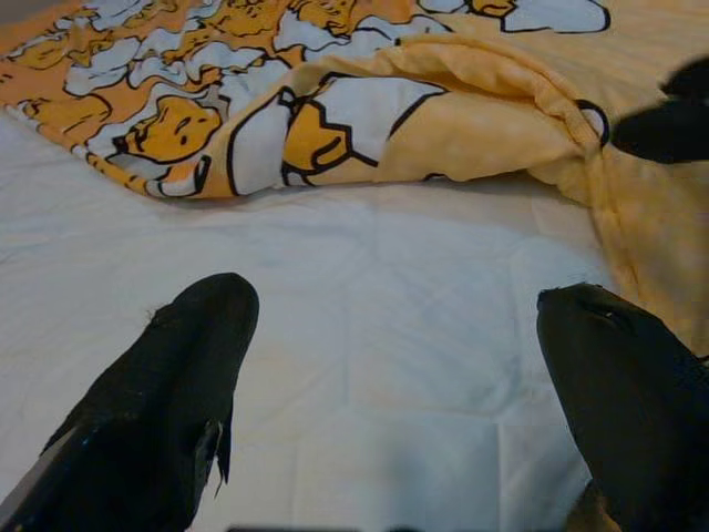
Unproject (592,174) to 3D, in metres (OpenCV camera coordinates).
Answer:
(0.161, -0.066, 0.315)

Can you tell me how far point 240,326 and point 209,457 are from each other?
25mm

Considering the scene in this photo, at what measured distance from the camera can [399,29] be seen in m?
0.560

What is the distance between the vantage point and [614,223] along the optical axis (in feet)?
1.042

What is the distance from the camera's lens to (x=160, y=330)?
0.074 m

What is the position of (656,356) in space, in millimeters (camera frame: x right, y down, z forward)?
(45, 13, 69)

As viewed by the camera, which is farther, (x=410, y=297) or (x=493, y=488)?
(x=410, y=297)

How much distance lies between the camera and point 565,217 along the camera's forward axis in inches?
13.60

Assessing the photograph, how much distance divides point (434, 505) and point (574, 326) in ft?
0.663

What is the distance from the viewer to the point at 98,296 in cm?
37.6

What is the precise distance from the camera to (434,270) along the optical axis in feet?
1.085

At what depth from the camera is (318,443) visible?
0.875 feet

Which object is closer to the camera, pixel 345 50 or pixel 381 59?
pixel 381 59

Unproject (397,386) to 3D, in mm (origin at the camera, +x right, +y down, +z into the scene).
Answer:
(23, 73, 284)

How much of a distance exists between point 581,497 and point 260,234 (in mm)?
300

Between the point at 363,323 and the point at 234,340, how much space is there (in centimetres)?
22.8

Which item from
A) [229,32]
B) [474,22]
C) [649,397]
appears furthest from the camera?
[229,32]

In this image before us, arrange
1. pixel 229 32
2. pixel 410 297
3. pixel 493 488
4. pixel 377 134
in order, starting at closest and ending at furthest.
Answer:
1. pixel 493 488
2. pixel 410 297
3. pixel 377 134
4. pixel 229 32

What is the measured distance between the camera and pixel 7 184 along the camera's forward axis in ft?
1.733

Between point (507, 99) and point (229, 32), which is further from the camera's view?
point (229, 32)

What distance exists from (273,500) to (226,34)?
2.164 ft

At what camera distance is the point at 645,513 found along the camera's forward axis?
64mm

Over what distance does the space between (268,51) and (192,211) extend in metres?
0.302
